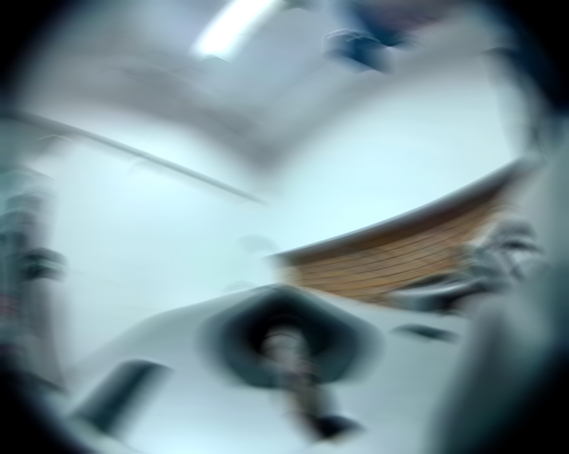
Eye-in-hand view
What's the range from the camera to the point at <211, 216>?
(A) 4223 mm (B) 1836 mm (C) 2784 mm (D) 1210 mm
D
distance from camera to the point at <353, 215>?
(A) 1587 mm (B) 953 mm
B
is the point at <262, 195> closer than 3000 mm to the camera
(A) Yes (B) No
A
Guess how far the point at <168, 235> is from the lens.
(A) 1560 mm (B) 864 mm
B
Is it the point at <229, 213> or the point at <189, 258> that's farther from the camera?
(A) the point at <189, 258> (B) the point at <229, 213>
B
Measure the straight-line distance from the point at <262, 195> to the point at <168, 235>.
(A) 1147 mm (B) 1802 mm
A
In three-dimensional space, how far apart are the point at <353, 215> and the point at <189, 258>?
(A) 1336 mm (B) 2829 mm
A
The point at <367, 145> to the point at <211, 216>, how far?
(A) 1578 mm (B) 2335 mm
A
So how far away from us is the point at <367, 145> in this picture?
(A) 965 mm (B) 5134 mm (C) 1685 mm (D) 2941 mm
A
